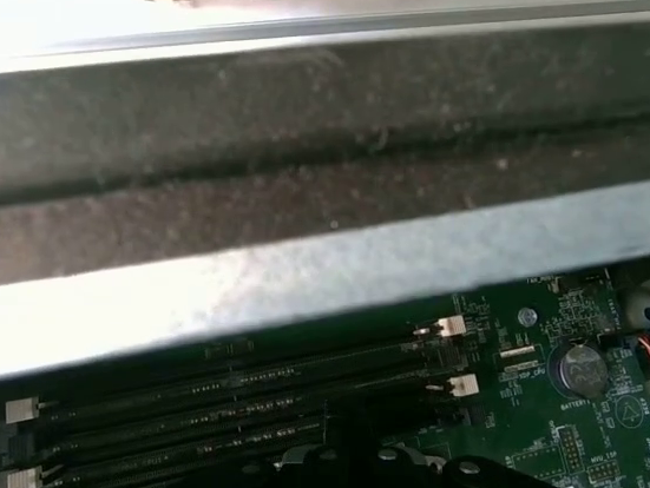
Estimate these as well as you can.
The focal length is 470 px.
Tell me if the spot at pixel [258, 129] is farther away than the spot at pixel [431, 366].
No.
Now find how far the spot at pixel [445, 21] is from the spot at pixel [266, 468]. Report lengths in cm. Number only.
23.2
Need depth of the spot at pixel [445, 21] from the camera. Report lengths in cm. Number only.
24.2
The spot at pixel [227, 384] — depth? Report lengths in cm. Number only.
16.5
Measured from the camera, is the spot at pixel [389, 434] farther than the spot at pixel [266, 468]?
Yes.
